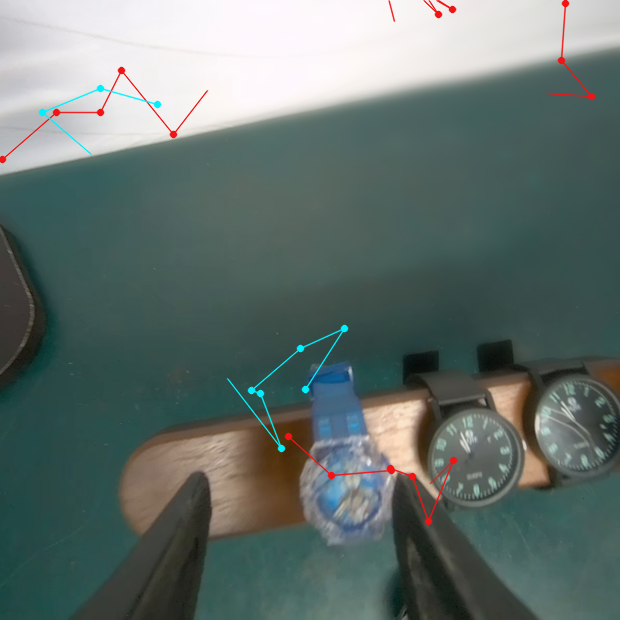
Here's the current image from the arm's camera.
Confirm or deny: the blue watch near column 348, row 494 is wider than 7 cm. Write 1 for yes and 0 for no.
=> 0
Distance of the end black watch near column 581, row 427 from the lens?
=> It's about 14.5 cm away.
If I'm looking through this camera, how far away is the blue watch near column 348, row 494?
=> Looks like 13.5 cm.
